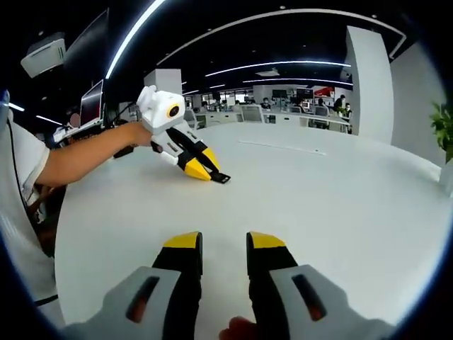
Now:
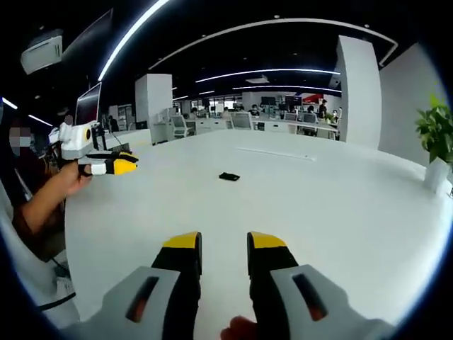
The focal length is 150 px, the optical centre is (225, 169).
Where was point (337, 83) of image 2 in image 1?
[348, 75]
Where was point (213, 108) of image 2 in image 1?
[224, 102]
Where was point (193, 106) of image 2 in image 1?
[204, 100]
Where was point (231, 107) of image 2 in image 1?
[243, 100]
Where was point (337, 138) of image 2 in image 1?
[349, 132]
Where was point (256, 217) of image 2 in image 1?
[254, 222]
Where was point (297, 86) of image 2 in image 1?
[308, 78]
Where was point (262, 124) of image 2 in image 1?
[274, 117]
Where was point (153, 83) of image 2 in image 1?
[162, 79]
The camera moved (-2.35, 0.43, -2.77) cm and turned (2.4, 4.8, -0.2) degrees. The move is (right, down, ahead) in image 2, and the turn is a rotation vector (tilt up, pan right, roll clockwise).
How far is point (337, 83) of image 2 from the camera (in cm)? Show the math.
Match in image 1: (348, 75)
Lens distortion: too large to triangulate
Estimated depth ≈ 330.8 cm
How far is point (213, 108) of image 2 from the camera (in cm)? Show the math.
Match in image 1: (224, 102)
Lens distortion: too large to triangulate
Estimated depth ≈ 481.0 cm
